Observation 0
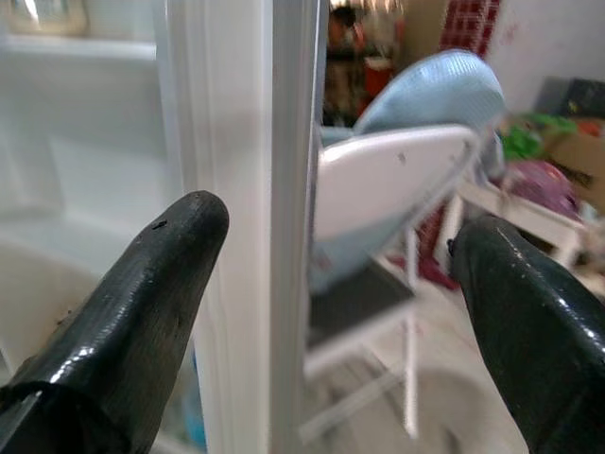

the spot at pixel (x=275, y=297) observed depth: 35.7 centimeters
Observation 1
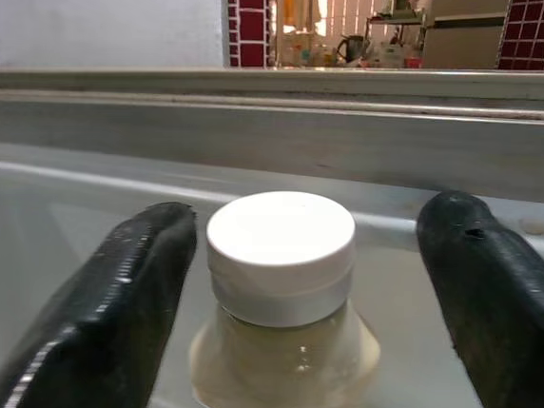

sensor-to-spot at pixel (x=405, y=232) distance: 11.0 centimeters
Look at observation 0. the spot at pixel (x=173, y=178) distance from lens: 24.4 centimeters
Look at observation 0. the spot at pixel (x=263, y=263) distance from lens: 33.6 centimeters
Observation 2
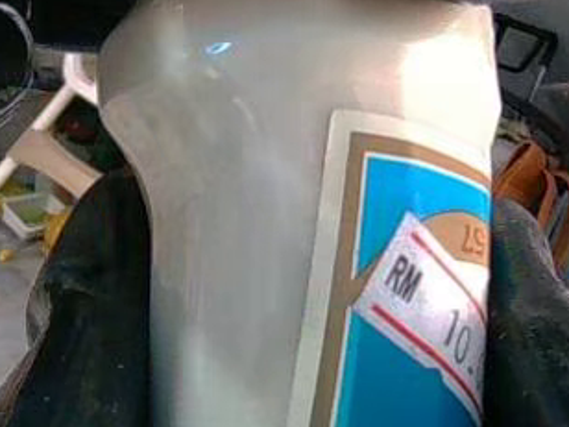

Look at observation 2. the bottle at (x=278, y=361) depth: 6.4 centimeters
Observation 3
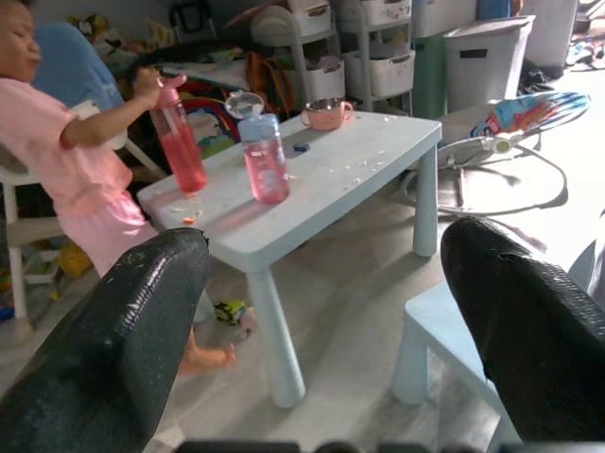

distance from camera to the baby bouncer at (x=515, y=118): 147.9 centimeters
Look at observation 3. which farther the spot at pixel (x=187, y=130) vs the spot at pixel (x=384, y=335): The spot at pixel (x=384, y=335)
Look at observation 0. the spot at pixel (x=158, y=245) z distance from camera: 7.2 centimeters
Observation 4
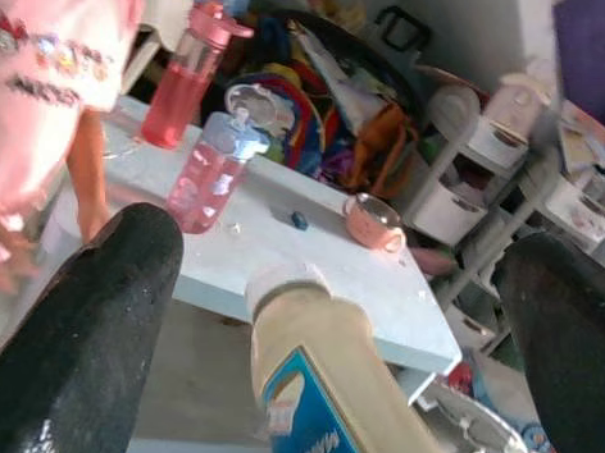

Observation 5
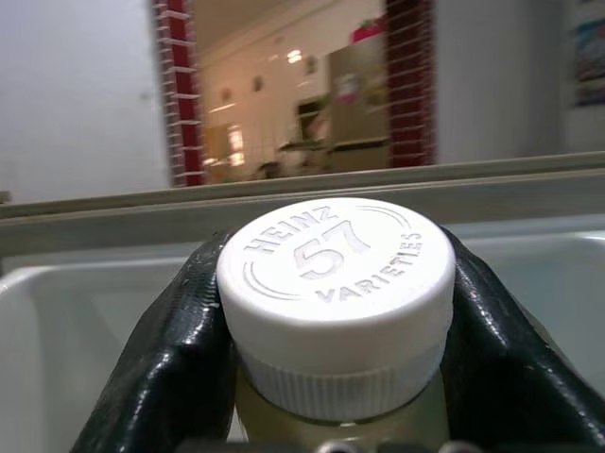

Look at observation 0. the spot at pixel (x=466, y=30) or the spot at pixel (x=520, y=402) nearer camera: The spot at pixel (x=520, y=402)
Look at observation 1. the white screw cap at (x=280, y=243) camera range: 8.4 centimeters
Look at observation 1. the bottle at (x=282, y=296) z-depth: 7.6 centimeters
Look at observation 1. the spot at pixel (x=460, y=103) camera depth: 11.1 centimeters
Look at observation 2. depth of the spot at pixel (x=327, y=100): 6.8 centimeters
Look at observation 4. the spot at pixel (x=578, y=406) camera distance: 7.7 centimeters
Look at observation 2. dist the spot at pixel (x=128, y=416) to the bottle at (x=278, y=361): 1.3 centimeters
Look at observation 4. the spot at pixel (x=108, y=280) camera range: 7.4 centimeters
